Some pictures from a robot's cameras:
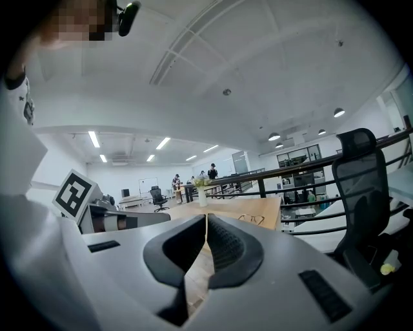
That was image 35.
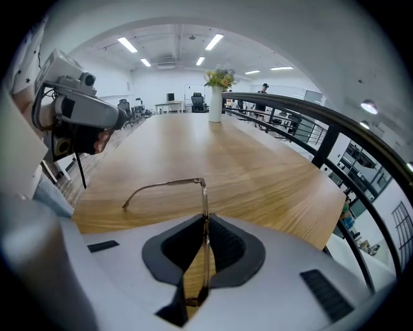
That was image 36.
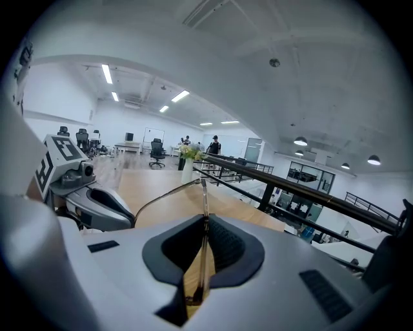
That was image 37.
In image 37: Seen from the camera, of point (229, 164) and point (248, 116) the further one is point (248, 116).
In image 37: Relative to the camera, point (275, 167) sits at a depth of 5.45 m.
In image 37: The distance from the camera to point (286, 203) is 4.61 m.
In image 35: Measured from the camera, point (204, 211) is 0.93 m away.
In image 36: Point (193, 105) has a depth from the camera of 3.50 m.
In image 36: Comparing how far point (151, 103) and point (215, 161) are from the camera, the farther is point (151, 103).
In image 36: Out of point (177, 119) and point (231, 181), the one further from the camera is point (177, 119).
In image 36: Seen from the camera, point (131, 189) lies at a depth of 0.17 m.
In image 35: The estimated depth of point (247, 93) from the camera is 2.57 m.
